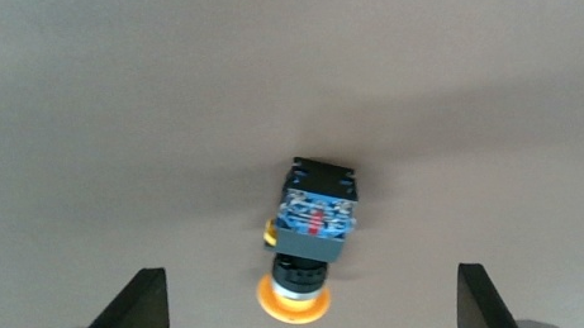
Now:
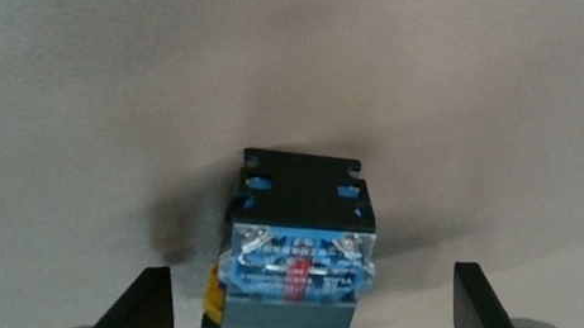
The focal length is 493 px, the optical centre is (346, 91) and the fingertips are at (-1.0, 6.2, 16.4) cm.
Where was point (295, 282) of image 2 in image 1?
[315, 223]
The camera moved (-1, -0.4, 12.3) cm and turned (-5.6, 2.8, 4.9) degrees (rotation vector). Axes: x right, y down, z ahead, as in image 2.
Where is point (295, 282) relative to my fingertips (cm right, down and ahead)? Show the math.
In image 1: (315, 223)
Lens distortion: small
With the camera's turn undone = (315, 223) rotated by (5.6, -2.8, -4.9) degrees = (301, 176)
Parallax in y = 176 - 282 = -106 px
Pixels from centre = 176 - 91 = 85 px
Depth = (focal length * move down - pixels from centre * move ahead) / parallax = (493 * (-0.4) - 85 * 12.3) / (-106) = (-197.2 - 1045.5) / (-106) = -1242.7 / (-106) = 11.7 cm
Right of the camera = (x - centre x) * depth / focal length = (295 - 346) * 11.7 / 493 = -1.2 cm
Down from the camera = (y - centre y) * depth / focal length = (282 - 91) * 11.7 / 493 = 4.5 cm
Offset = (right, down, depth) - fingertips = (-1.2, 4.5, 11.7) - (-1.0, 6.2, 16.4) = (-0.2, -1.7, -4.7) cm
Would closing now pinch that exact spot? no
